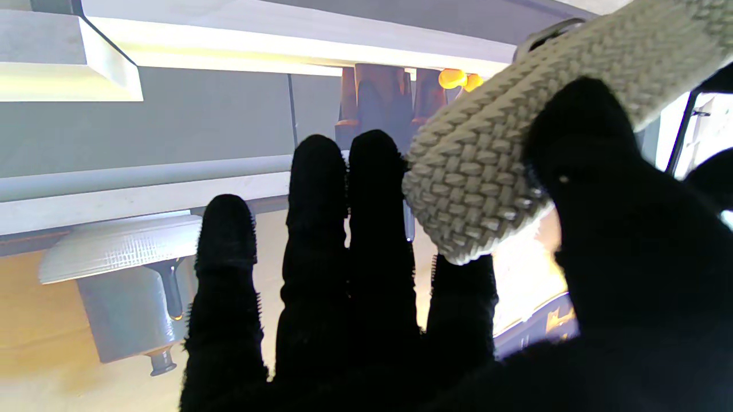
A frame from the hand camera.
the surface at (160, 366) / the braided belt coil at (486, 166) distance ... 38.1 centimetres
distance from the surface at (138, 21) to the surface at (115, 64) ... 4.3 centimetres
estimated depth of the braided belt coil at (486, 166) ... 8.3 centimetres
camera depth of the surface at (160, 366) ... 31.9 centimetres
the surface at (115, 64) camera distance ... 26.4 centimetres
